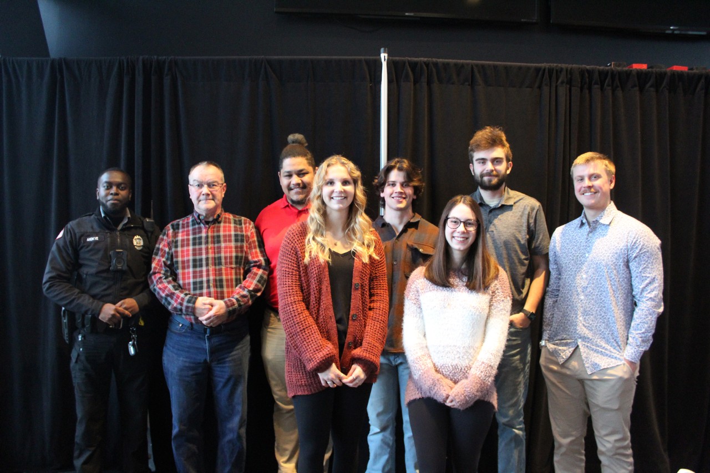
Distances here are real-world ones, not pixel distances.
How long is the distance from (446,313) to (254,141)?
1.67 m

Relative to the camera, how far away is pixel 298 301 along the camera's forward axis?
74.8 inches

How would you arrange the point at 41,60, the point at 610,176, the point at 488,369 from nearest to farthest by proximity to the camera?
the point at 488,369, the point at 610,176, the point at 41,60

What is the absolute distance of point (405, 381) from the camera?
2.28 metres

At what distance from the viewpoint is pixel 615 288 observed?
219 centimetres

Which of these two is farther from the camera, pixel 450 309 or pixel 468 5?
pixel 468 5

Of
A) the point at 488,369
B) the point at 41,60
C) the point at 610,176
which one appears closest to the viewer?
the point at 488,369

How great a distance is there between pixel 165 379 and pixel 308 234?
134cm

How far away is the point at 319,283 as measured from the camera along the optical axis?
1.93 m

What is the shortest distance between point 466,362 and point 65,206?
2.52m

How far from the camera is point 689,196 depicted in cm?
310

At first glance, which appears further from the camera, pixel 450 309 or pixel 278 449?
pixel 278 449

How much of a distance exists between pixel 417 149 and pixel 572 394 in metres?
1.62

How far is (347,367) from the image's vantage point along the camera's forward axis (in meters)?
1.92

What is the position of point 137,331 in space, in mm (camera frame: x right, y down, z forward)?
(-1182, 516, 2564)

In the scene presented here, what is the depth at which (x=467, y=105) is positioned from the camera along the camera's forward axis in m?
2.96

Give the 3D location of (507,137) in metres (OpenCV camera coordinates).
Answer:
(0.96, -0.62, 2.97)

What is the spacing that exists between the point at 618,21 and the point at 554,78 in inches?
27.0

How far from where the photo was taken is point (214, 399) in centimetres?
251

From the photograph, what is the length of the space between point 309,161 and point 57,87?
163cm

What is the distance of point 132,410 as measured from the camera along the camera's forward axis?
253 centimetres

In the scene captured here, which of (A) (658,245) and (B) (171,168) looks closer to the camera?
(A) (658,245)

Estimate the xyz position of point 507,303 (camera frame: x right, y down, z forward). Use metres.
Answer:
(0.65, 0.28, 2.01)
